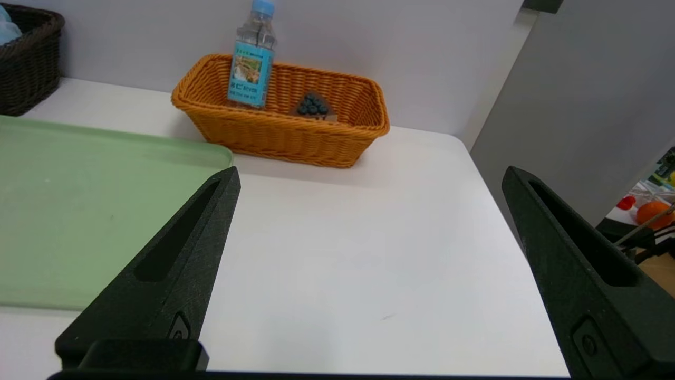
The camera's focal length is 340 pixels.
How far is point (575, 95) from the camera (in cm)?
69.7
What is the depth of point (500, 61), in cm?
60.2
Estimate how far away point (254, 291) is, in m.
0.340
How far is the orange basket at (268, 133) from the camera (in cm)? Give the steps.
Real span ~ 28.7 cm
Edges: (172, 94), (388, 128)
Span in pixels = sqrt((388 - 172)**2 + (128 - 94)**2) = 219 px
Depth = focal length * real span / span in pixels = 340 * 28.7 / 219 = 44.6 cm
